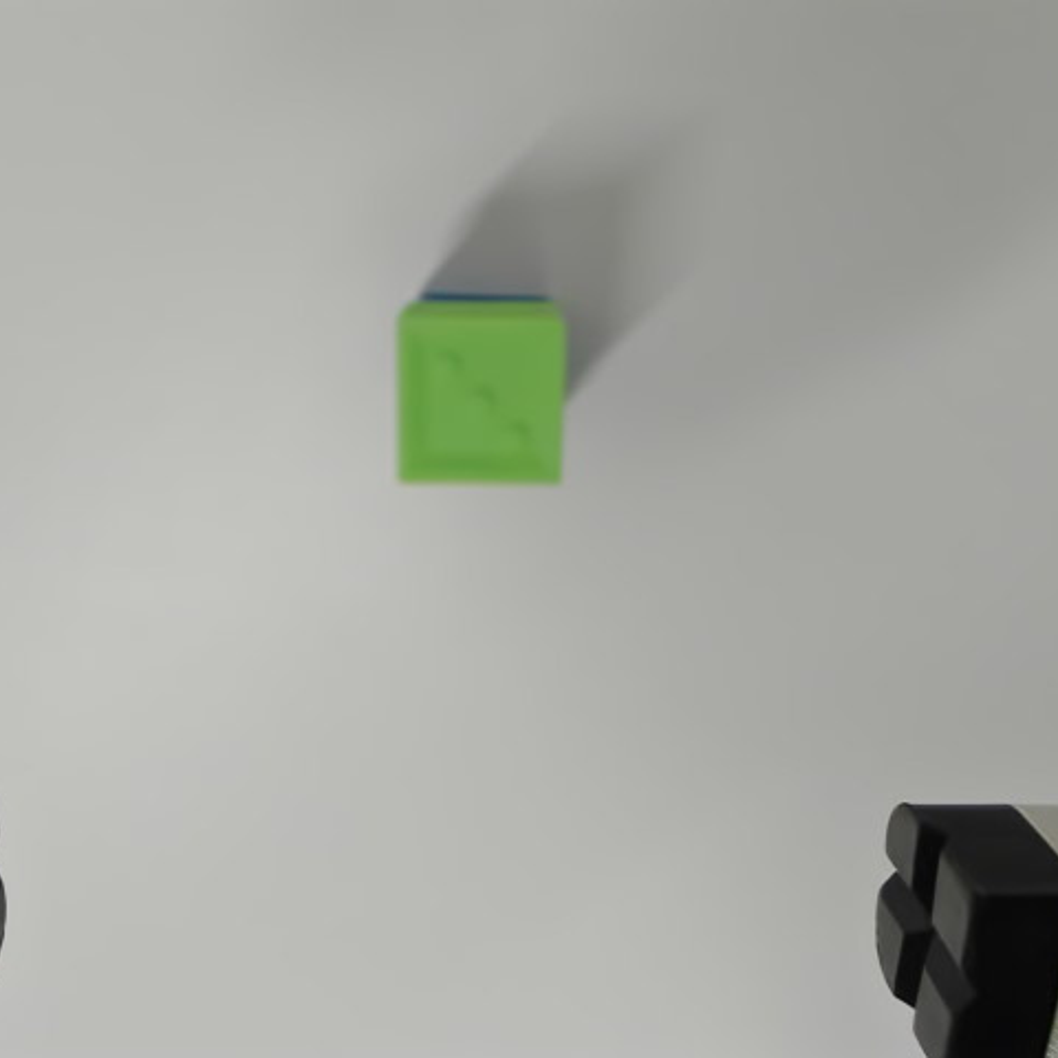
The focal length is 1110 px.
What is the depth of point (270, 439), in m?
0.47
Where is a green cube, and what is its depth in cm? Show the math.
Position in the image: (479, 362)
Edge pixels: (400, 391), (563, 391)
Apparent size = 563 - 400 = 163 px
True size: about 5.2 cm
Depth = focal length * true size / apparent size = 1110 * 5.2 / 163 = 35.4 cm
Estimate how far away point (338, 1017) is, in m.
0.56
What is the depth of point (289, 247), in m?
0.45
